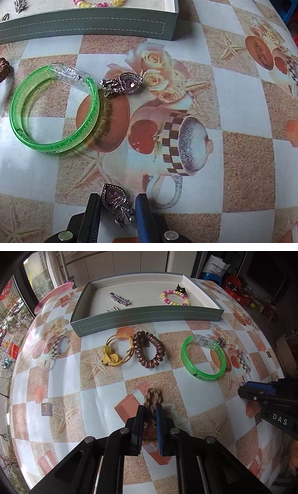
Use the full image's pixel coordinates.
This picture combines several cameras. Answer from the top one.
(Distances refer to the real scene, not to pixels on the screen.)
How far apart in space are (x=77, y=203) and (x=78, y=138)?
0.153ft

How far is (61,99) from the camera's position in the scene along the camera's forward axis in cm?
14.4

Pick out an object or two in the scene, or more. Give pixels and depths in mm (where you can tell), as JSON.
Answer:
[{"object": "green bangle", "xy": [54, 109]}, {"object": "matching earring", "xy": [125, 82], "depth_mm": 149}, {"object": "heart-shaped pink-stone earring", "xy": [112, 196], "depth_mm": 119}]

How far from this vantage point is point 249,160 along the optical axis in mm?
146

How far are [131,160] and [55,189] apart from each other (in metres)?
0.060

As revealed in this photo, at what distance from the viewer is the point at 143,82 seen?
0.521 ft

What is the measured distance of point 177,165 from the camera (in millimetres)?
136

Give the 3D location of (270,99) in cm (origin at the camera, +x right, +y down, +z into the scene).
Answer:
(13.3, -2.9, 17.4)

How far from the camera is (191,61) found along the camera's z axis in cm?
17.4

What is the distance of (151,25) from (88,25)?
2.33 inches

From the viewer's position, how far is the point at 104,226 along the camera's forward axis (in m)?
0.113

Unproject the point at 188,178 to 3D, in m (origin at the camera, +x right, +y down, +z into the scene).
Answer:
(0.030, 0.041, 0.134)

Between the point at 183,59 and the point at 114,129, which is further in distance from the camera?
the point at 183,59

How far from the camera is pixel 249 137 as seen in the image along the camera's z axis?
0.154 m

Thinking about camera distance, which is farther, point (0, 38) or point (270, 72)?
point (270, 72)

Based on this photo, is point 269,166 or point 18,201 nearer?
point 18,201

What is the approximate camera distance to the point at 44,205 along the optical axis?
4.40 inches

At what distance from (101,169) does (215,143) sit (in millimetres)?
92
